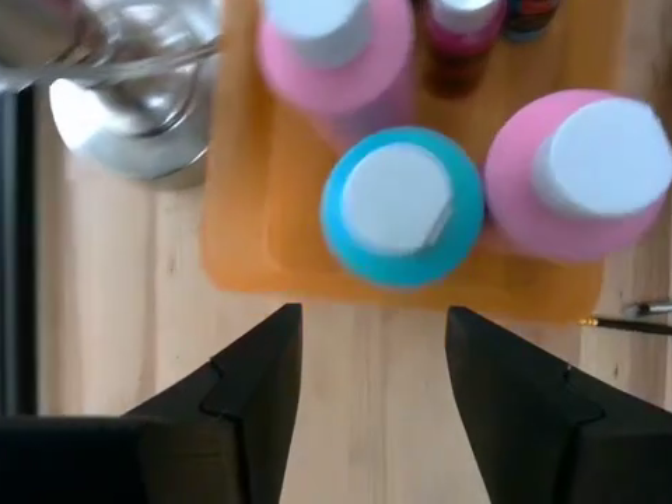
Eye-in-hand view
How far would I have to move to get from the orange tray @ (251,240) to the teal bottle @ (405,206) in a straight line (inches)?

about 7.5 in

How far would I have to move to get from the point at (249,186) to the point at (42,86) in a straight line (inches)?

about 7.1 in

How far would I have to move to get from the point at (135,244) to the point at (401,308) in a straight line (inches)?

about 7.3 in

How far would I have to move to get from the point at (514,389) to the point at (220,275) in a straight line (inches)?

about 7.2 in

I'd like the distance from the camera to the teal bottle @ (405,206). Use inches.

about 4.4 in

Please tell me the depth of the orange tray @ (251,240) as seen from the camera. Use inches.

about 11.3 in

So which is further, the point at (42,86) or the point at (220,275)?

the point at (42,86)

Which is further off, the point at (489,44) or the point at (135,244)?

the point at (135,244)

